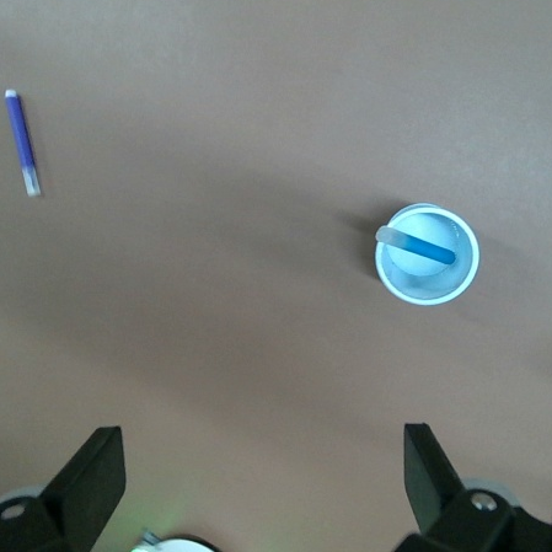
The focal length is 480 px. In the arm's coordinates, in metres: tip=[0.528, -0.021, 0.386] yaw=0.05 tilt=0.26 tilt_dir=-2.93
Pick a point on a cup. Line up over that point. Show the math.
Cup: pixel (449, 279)
Spot straight below the gripper: (371, 258)
Gap right in the image ≈ 0.082 m
Gap up in the image ≈ -0.010 m
Image right, in the arm's axes = (cos(yaw), sin(yaw)) = (cos(0.05), sin(0.05)) = (0.999, 0.050)
Image up, in the arm's axes = (-sin(yaw), cos(yaw)) = (-0.050, 0.999)
Move = gap right × image right + gap up × image up = 0.082 × (0.999, 0.050) + (-0.010) × (-0.050, 0.999) = (0.082, -0.006) m
Goal = tip + move = (0.528, -0.021) + (0.082, -0.006) = (0.610, -0.027) m
Length of the move = √(0.082² + (-0.006)²) = 0.082 m
Already lined up (within 0.02 m)? 0.082 ≥ 0.02, so no
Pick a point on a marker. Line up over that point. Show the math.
Marker: pixel (416, 245)
Spot straight below the gripper: (371, 258)
Gap right in the image ≈ 0.048 m
Gap up in the image ≈ 0.026 m
Image right, in the arm's axes = (cos(yaw), sin(yaw)) = (cos(0.05), sin(0.05)) = (0.999, 0.050)
Image up, in the arm's axes = (-sin(yaw), cos(yaw)) = (-0.050, 0.999)
Move = gap right × image right + gap up × image up = 0.048 × (0.999, 0.050) + 0.026 × (-0.050, 0.999) = (0.047, 0.028) m
Goal = tip + move = (0.528, -0.021) + (0.047, 0.028) = (0.575, 0.007) m
Length of the move = √(0.047² + 0.028²) = 0.055 m
Already lined up (within 0.02 m)? 0.055 ≥ 0.02, so no
